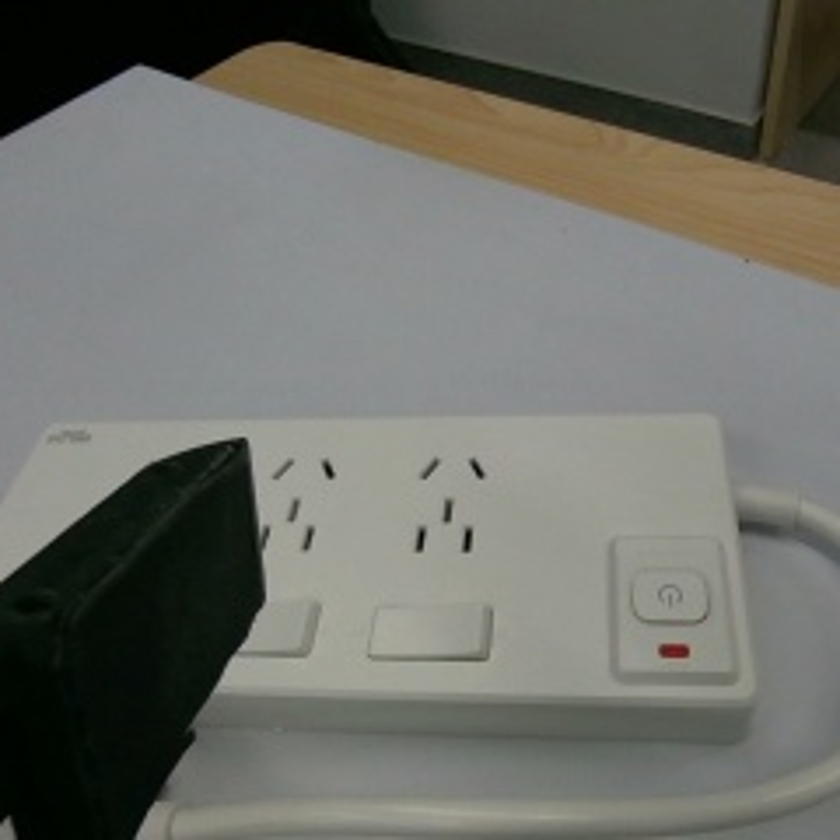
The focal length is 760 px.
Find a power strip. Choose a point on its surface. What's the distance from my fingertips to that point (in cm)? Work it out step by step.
Where the fingertips would meet: pixel (583, 463), depth ≈ 11.2 cm
Power strip: pixel (502, 554), depth ≈ 19.7 cm
Forward = object depth − fingertip depth = 19.7 − 11.2 = 8.5 cm
Right of the fingertips ≈ -1.4 cm
Down from the fingertips ≈ 2.9 cm
Distance = √(forward² + right² + down²) = √(8.5² + (-1.4)² + 2.9²) = 9.1 cm
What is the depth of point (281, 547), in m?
0.205
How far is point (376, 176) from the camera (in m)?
0.366
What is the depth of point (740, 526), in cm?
22.4
